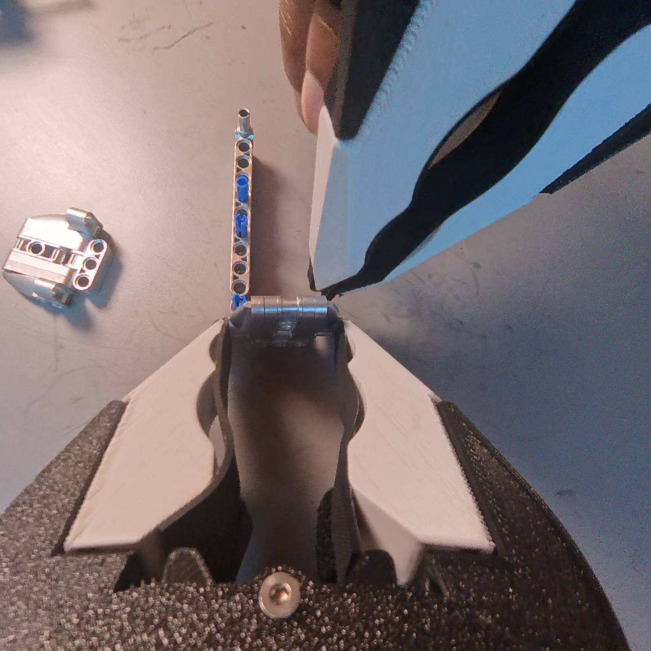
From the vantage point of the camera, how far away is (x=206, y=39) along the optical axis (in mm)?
196

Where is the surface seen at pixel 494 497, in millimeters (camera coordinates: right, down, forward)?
(32, 34, 71)

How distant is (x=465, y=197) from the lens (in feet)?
0.332

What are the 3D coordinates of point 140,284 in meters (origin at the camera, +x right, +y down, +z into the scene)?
(-0.081, -0.017, 0.153)

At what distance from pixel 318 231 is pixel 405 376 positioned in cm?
4.8

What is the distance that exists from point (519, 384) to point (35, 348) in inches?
7.96

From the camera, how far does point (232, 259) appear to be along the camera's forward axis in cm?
14.7

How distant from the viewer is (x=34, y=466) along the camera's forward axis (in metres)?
0.126

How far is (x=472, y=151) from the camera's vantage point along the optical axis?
10.1cm

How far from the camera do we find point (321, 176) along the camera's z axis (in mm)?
93

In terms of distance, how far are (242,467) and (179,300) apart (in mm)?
75

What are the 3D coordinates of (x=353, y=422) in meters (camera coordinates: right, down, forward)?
(0.007, 0.028, 0.104)

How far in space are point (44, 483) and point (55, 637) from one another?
0.105ft

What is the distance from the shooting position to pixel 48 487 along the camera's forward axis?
0.206 ft

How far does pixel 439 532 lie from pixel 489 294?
0.129 metres

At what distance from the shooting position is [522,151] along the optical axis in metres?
0.093

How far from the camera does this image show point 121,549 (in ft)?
0.179

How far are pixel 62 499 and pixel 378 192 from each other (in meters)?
0.093
